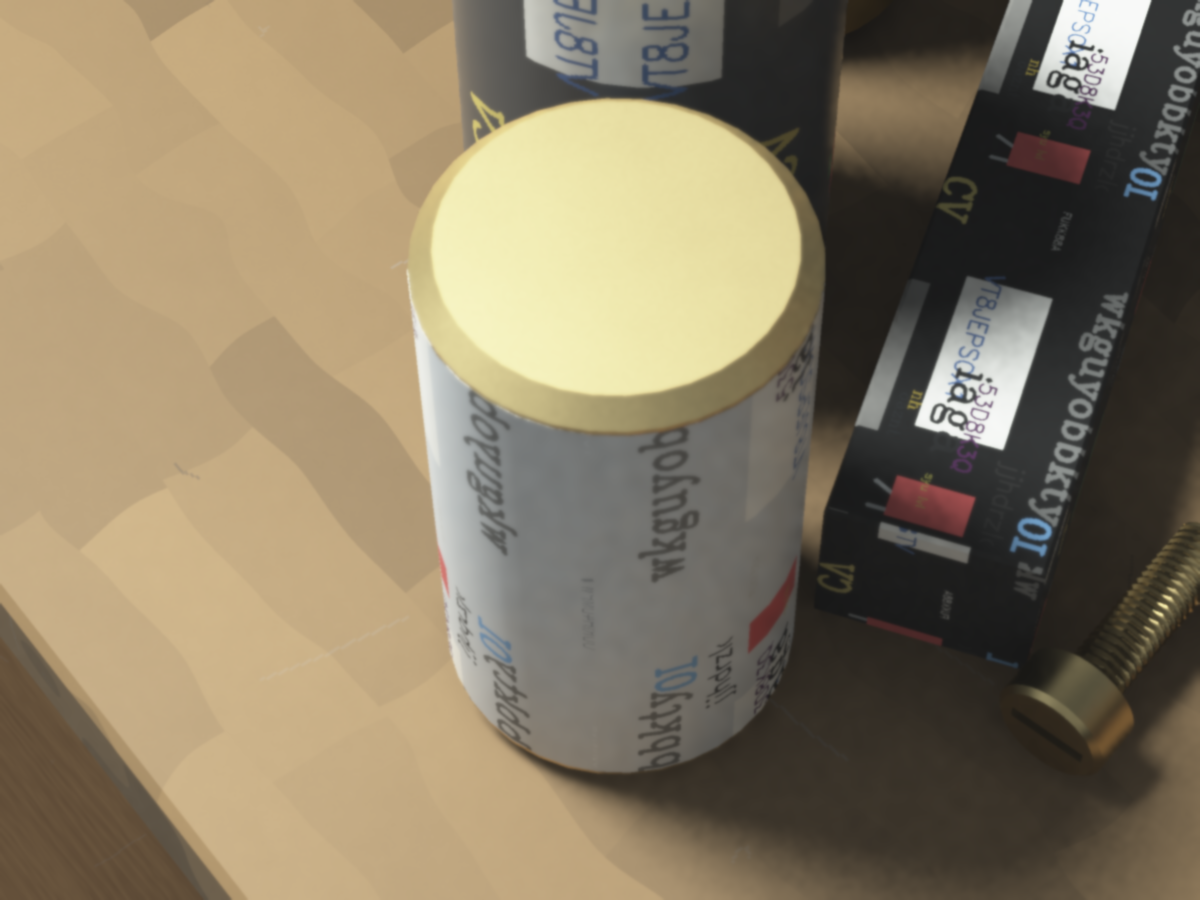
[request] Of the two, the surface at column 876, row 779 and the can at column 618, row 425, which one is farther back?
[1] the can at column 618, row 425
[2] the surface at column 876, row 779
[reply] [2] the surface at column 876, row 779
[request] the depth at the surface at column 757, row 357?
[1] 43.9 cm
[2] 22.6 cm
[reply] [1] 43.9 cm
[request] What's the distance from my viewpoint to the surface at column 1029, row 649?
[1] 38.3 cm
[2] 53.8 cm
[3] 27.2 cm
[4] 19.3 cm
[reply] [2] 53.8 cm
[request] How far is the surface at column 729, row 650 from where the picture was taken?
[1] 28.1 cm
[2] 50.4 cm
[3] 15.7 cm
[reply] [2] 50.4 cm
